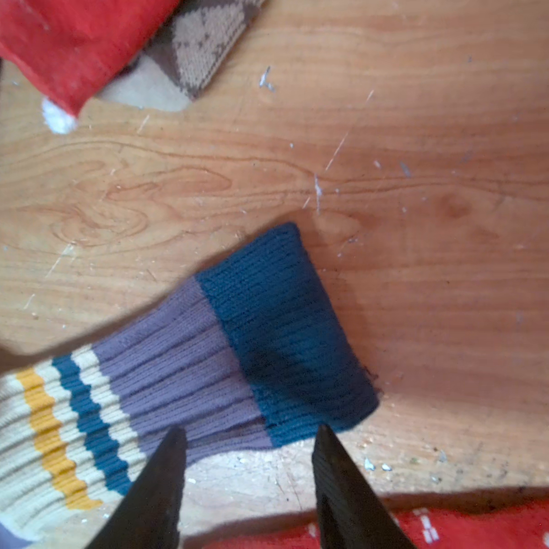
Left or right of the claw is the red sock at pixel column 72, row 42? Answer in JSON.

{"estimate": "left"}

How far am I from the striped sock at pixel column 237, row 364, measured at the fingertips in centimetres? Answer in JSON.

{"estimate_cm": 3.1}

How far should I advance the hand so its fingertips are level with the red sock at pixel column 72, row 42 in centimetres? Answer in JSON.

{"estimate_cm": 5.8}

